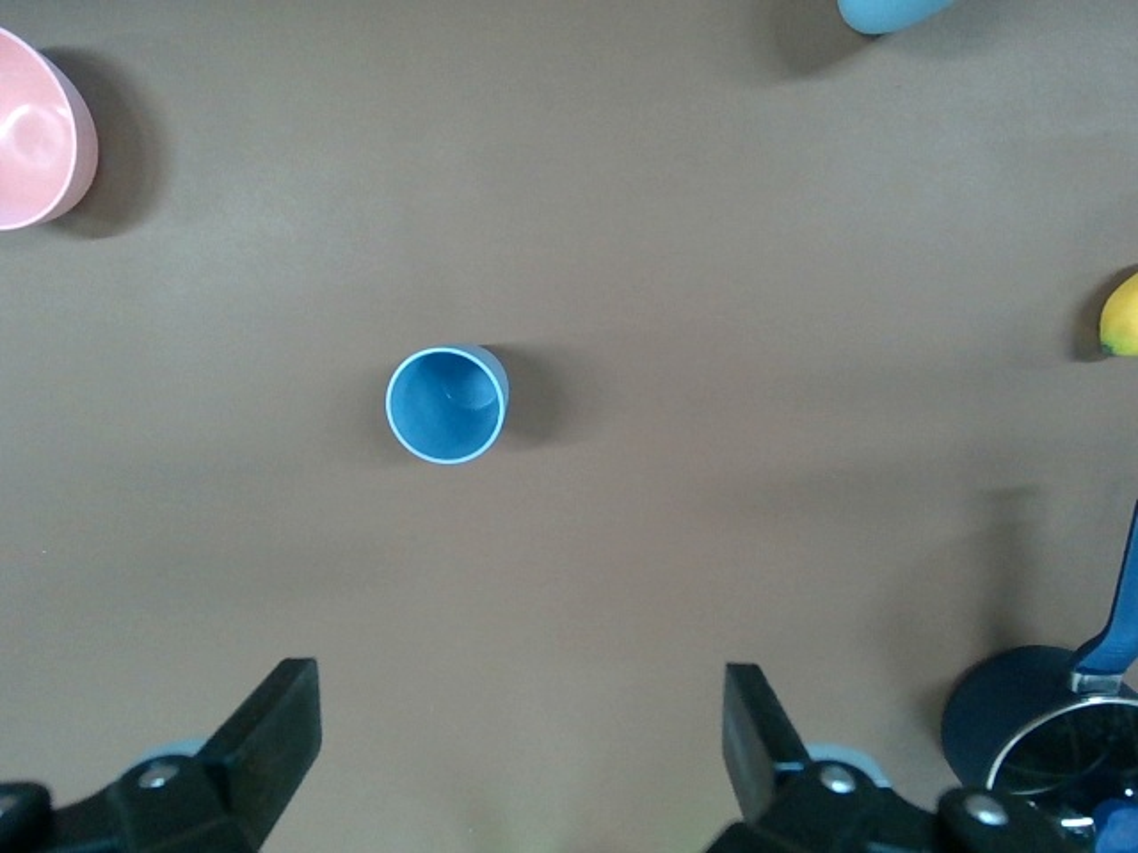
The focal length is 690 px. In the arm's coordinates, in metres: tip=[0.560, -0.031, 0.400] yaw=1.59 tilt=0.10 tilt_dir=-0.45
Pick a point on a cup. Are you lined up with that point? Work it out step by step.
Cup: at (448, 395)
Going straight down, the gripper lands at: (578, 399)
Gap right in the image ≈ -0.105 m
Gap up in the image ≈ 0.005 m
Image right, in the arm's axes = (cos(yaw), sin(yaw)) = (cos(1.59), sin(1.59)) = (-0.019, 1.000)
Image up, in the arm's axes = (-sin(yaw), cos(yaw)) = (-1.000, -0.019)
Move = gap right × image right + gap up × image up = -0.105 × (-0.019, 1.000) + 0.005 × (-1.000, -0.019) = (-0.003, -0.105) m
New position = tip + move = (0.560, -0.031) + (-0.003, -0.105) = (0.557, -0.136) m
Distance to move = √((-0.003)² + (-0.105)²) = 0.105 m
Lined up (within 0.02 m)? 0.105 ≥ 0.02, so no
